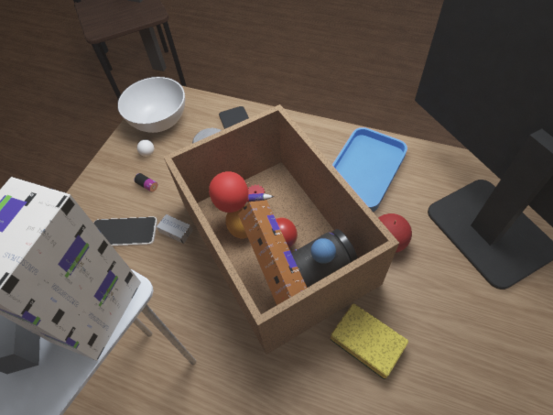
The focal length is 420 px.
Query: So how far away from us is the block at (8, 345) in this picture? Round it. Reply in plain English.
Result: I'd say 42 cm.
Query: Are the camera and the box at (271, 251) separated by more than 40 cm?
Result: yes
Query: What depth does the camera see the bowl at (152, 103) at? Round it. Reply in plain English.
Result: Roughly 111 cm from the viewpoint.
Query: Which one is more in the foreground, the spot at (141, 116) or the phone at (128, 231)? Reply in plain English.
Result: The phone at (128, 231) is nearer the lens.
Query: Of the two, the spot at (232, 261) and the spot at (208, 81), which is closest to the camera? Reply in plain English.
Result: The spot at (232, 261) sits closer.
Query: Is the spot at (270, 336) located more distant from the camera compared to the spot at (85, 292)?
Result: yes
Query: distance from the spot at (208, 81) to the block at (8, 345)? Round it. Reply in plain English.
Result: About 234 cm apart.
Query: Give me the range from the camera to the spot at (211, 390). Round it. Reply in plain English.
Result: Depth: 72 cm.
